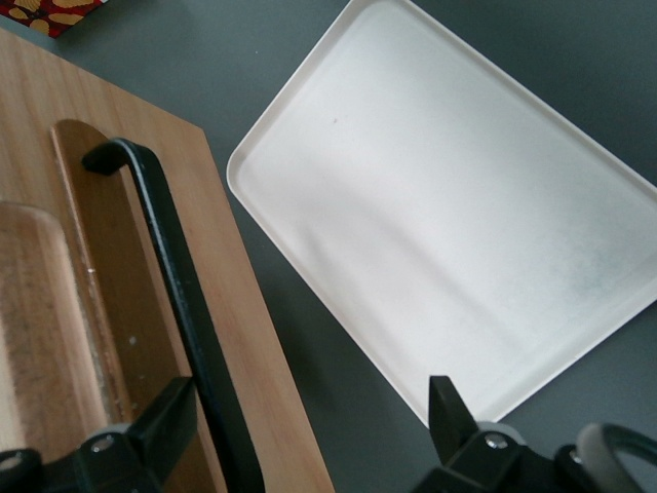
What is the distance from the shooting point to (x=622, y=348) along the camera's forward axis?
0.30 meters

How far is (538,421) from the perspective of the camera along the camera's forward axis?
0.32 metres

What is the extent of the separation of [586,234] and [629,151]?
71 mm

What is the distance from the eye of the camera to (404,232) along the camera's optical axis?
0.38 meters

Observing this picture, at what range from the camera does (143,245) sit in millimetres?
184

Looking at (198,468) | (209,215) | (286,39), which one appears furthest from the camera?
(286,39)

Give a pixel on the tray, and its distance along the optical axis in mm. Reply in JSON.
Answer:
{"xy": [452, 222], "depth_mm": 357}

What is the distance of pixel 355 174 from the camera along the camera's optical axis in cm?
39.6

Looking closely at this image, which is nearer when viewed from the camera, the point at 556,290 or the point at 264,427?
the point at 264,427

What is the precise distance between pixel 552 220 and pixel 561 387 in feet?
0.45

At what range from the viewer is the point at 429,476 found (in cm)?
7.7

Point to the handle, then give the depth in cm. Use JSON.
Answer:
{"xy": [180, 298], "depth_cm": 15.0}

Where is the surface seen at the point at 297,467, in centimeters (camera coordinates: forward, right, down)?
(20.5, -1.9, 11.5)

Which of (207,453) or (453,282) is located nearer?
(207,453)

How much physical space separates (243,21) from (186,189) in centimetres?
32.1

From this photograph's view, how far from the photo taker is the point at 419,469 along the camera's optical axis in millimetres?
364

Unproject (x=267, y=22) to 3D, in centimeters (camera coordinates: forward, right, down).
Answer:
(44.6, -7.5, -25.6)

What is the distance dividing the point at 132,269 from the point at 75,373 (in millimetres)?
47

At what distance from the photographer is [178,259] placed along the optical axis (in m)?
0.16
